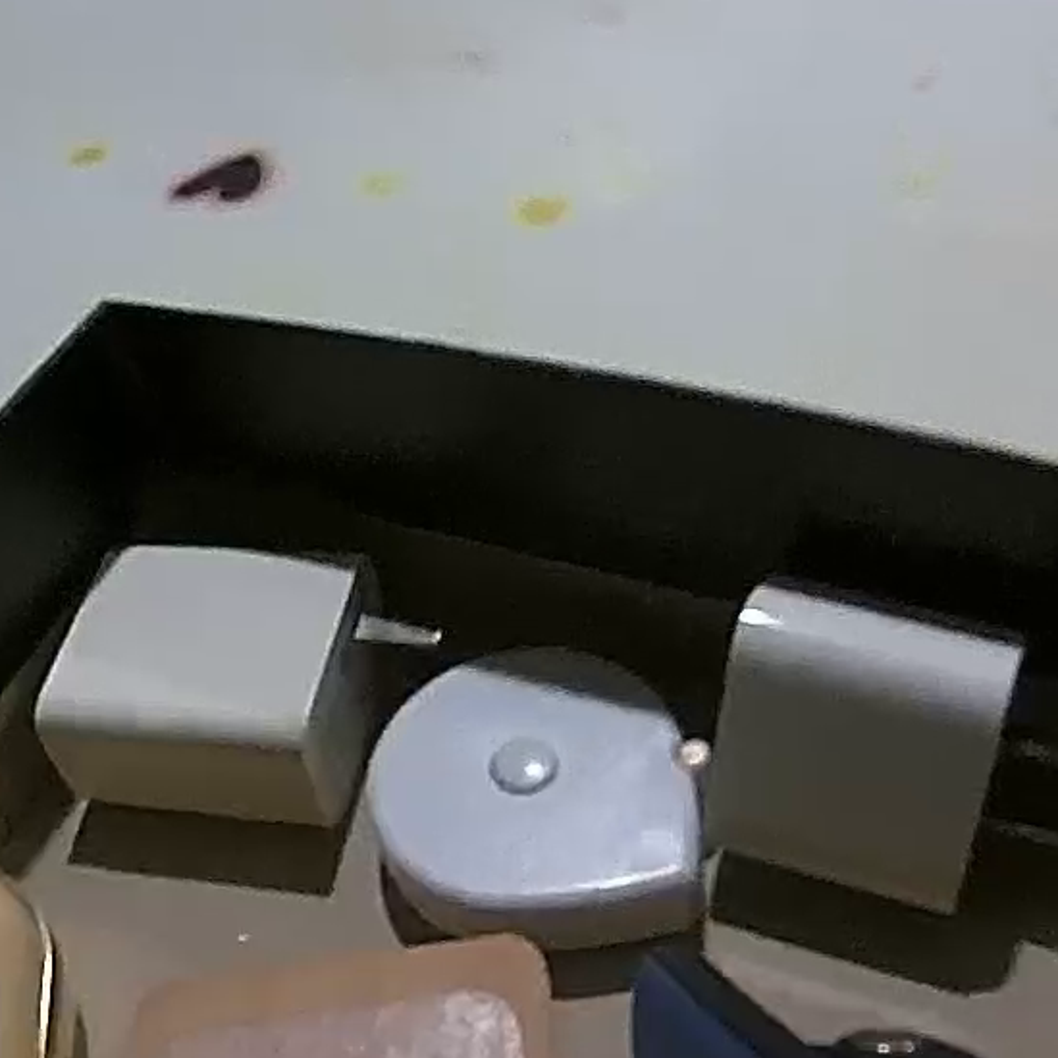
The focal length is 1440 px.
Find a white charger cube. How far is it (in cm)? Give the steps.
Position in the image: (199, 685)
Endpoints: (52, 663), (364, 698)
Apparent size = √((364 − 52)² + (698 − 663)²) = 314 px
Actual size ≈ 5.5 cm
Depth = focal length × actual size ÷ apparent size = 1440 × 5.5 ÷ 314 = 25.2 cm
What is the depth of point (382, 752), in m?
0.233
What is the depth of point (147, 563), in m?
0.258
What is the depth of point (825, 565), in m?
0.210
